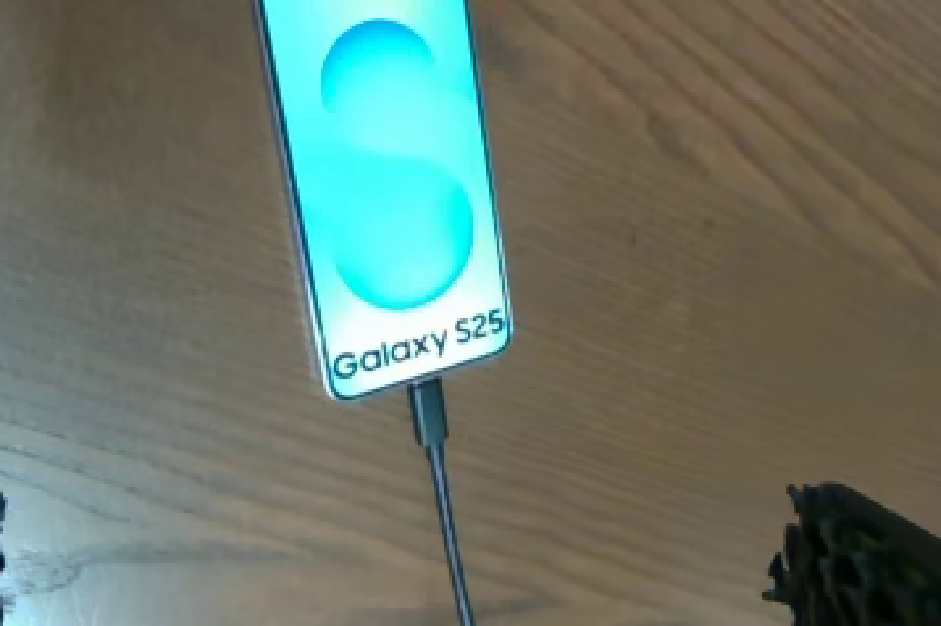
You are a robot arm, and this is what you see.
[request] From where the fingers are now, what move reaches the phone at (364, 17)? Give all three directions. Reply in plain English.
[reply] My fingers reach the phone at (364, 17) once I move 8 mm to the left, 15 mm up and 195 mm forward.
